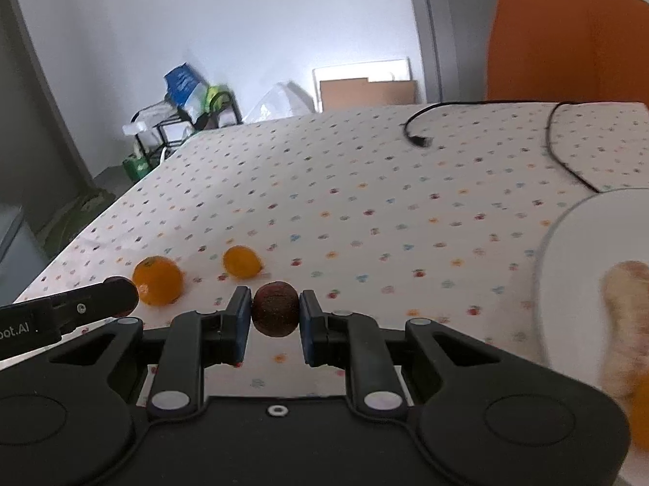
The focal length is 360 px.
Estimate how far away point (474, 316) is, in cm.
17.7
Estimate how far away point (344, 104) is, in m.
1.62
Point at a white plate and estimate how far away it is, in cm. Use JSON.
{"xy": [584, 247], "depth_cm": 15.4}
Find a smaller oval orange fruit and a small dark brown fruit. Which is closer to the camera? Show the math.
Smaller oval orange fruit: at (241, 262), depth ≈ 25.5 cm
Small dark brown fruit: at (276, 301), depth ≈ 12.8 cm
Depths: 12.8 < 25.5
Closer to the camera: small dark brown fruit
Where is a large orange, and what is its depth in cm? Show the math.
Location: (158, 280)
Edge pixels: (149, 257), (167, 304)
Span in the image = √((167 - 149)² + (304 - 257)²) = 50 px
Real span ≈ 3.7 cm
Depth = focal length · real span / span in the image = 360 · 3.7 / 50 = 26.6 cm
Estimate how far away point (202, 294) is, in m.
0.26
